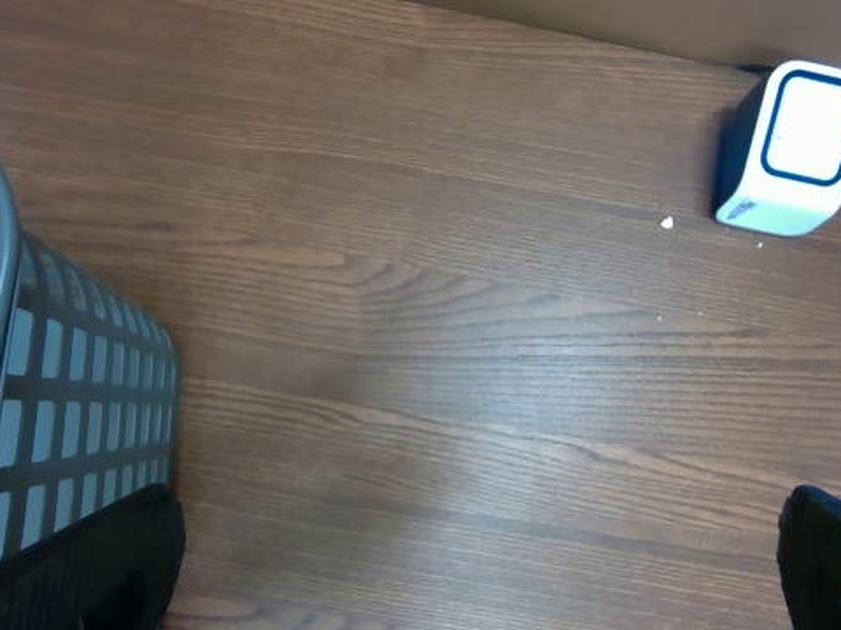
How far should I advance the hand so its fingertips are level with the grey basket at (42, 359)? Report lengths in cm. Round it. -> 14
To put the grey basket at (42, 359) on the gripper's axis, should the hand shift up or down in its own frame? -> down
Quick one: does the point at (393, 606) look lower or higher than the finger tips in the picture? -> lower
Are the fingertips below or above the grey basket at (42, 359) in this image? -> below
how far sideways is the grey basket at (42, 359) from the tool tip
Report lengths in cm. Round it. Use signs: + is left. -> 18
